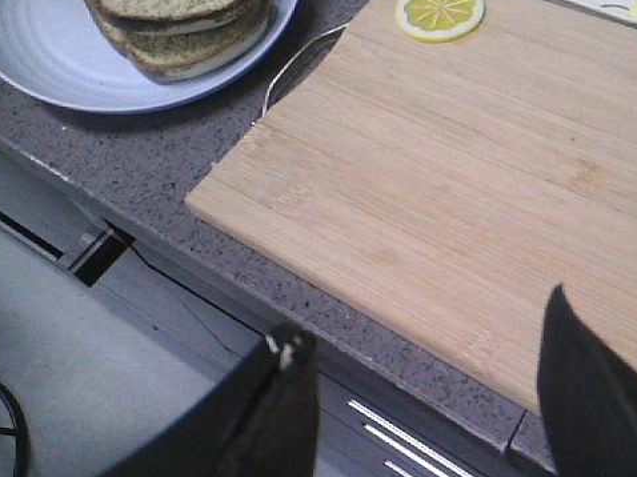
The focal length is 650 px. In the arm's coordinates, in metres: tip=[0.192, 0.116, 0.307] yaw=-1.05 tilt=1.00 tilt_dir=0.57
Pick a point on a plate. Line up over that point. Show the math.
Plate: pixel (48, 48)
Where the gripper would land: below the picture
Offset right in the picture ≈ -0.267 m
Offset up in the picture ≈ 0.306 m
Picture right, in the arm's axes = (cos(yaw), sin(yaw)) = (cos(-1.05), sin(-1.05)) = (0.498, -0.867)
Picture up, in the arm's axes = (-sin(yaw), cos(yaw)) = (0.867, 0.498)
Move = offset right × picture right + offset up × picture up = -0.267 × (0.498, -0.867) + 0.306 × (0.867, 0.498) = (0.132, 0.384) m
Target = tip + move = (0.192, 0.116) + (0.132, 0.384) = (0.324, 0.500) m
Distance to move = √(0.132² + 0.384²) = 0.406 m
Lined up already (within 0.02 m)? 0.406 ≥ 0.02, so no
